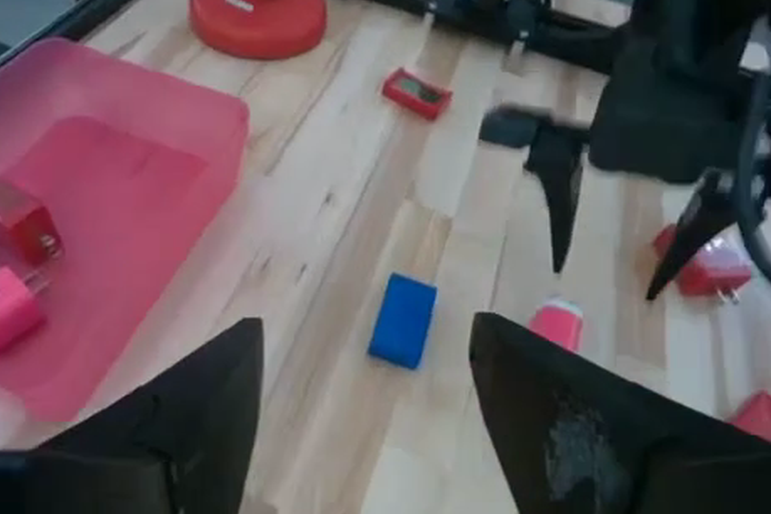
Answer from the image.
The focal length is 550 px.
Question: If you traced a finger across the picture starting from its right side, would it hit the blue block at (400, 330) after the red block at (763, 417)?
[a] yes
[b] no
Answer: a

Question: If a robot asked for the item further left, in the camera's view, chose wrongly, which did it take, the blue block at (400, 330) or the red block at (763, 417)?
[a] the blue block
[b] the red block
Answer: b

